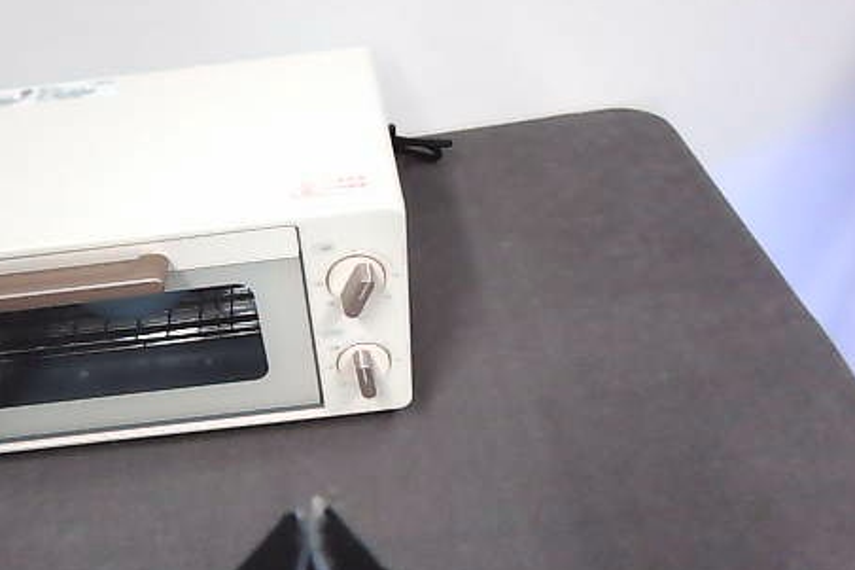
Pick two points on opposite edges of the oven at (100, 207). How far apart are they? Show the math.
Physical size ≈ 26.1 cm
Edges: (87, 83), (125, 438)
Apparent size = √((125 − 87)² + (438 − 83)²) = 357 px
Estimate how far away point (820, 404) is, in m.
0.63
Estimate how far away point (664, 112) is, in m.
0.94
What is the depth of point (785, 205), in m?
1.05
